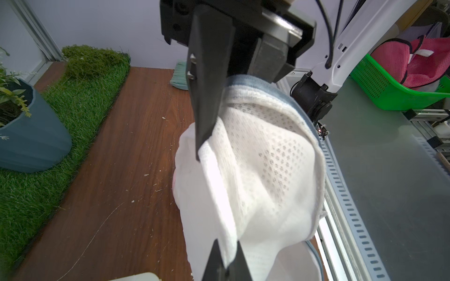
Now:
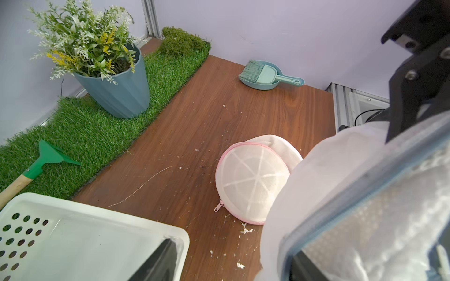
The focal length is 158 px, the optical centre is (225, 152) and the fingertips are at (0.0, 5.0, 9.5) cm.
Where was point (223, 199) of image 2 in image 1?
[186, 216]
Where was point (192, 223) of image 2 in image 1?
[163, 254]
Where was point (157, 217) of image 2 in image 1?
[121, 266]
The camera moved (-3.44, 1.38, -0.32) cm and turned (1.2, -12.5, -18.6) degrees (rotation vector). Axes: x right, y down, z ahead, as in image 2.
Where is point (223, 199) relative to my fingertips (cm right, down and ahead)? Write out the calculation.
In image 1: (186, 216)
Lens distortion: small, but non-square pixels can throw off triangulation
Depth ≈ 31.6 cm
Right of the camera ≈ -0.5 cm
Down from the camera ≈ 8.7 cm
From the fingertips = (right, down, depth) − fingertips = (-0.5, 8.7, 31.6) − (0.0, 5.0, 9.5) = (-0.5, 3.7, 22.1) cm
Between the fingers? no
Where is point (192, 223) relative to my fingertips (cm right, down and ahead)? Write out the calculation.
In image 1: (163, 254)
Lens distortion: small, but non-square pixels can throw off triangulation
Depth ≈ 30.6 cm
Right of the camera ≈ -6.3 cm
Down from the camera ≈ 12.7 cm
From the fingertips = (right, down, depth) − fingertips = (-6.3, 12.7, 30.6) − (0.0, 5.0, 9.5) = (-6.3, 7.7, 21.1) cm
Between the fingers? no
